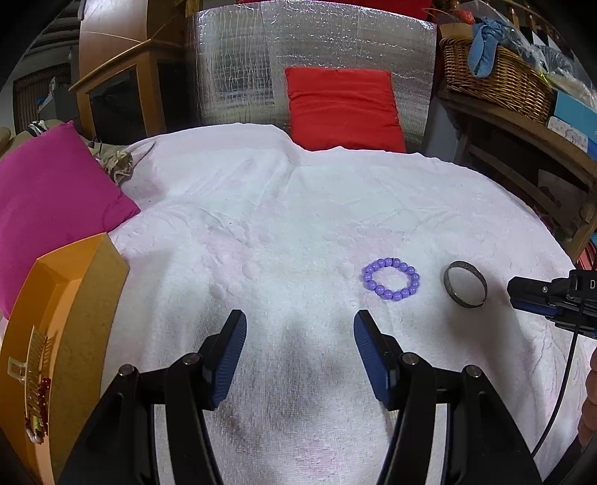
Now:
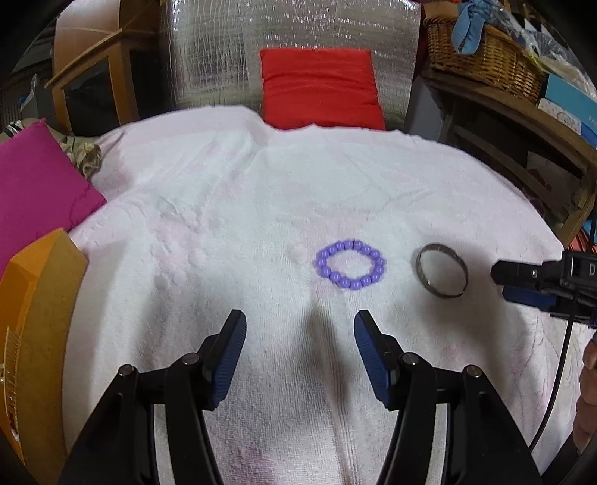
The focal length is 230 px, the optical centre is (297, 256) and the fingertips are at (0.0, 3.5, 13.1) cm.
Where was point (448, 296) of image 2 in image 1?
[471, 306]
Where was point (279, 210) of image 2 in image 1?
[324, 229]
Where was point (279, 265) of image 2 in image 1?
[330, 279]
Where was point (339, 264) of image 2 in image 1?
[382, 278]
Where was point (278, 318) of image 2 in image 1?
[332, 326]
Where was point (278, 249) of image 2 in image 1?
[329, 264]
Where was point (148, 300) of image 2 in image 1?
[204, 308]
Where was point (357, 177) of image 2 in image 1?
[389, 201]
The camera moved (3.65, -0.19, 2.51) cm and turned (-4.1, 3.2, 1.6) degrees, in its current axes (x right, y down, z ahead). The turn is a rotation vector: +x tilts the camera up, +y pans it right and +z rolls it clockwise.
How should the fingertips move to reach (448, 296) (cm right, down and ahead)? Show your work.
Same point in image 1: (471, 306)
Lens distortion: too large to triangulate
Depth: about 17.1 cm
Right of the camera: about 13.5 cm
Down from the camera: about 3.6 cm
From the fingertips = (right, down, depth) - fingertips = (13.5, 3.6, 17.1) - (0.0, 3.5, 13.1) = (13.5, 0.1, 4.0) cm
Would closing now pinch that exact spot? no
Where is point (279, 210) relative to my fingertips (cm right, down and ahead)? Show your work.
Same point in image 1: (324, 229)
Lens distortion: small
Corrected for the turn = (324, 229) rotated by (4.1, -3.2, -1.6) degrees = (310, 212)
Parallax in x = 310 - 279 = 31 px
Pixels from centre = 310 - 297 = 13 px
Depth = (focal length * move right - pixels from centre * move ahead) / parallax = (230 * 3.65 - 13 * 2.51) / 31 = (839.5 - 32.63) / 31 = 806.87 / 31 = 26.0 cm
Right of the camera = (x - centre x) * depth / focal length = (279 - 297) * 26.0 / 230 = -2.0 cm
Down from the camera = (y - centre y) * depth / focal length = (210 - 256) * 26.0 / 230 = -5.2 cm
From the fingertips = (right, down, depth) - fingertips = (-2.0, -5.2, 26.0) - (0.0, 3.5, 13.1) = (-2.0, -8.7, 12.9) cm
Would closing now pinch that exact spot? no
